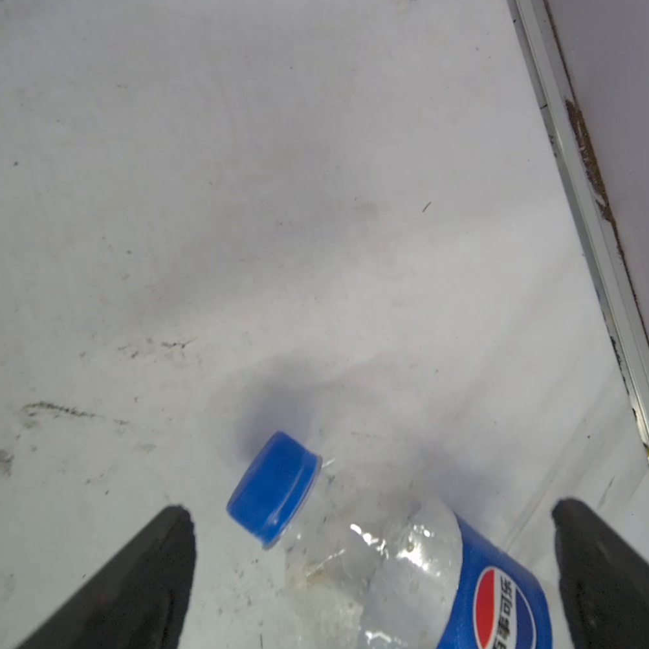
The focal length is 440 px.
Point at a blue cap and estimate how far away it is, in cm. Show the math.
Pixel: (270, 492)
Endpoints: (246, 471), (298, 506)
Span in pixels = sqrt((298 - 246)^2 + (506 - 471)^2) = 63 px
Actual span: about 2.0 cm
Distance from the camera = focal length * actual span / span in pixels = 440 * 2.0 / 63 = 14.0 cm
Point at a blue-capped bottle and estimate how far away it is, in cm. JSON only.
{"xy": [408, 597], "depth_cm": 14.4}
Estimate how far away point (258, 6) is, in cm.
18.2
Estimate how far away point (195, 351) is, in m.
0.166
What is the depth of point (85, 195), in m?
0.158
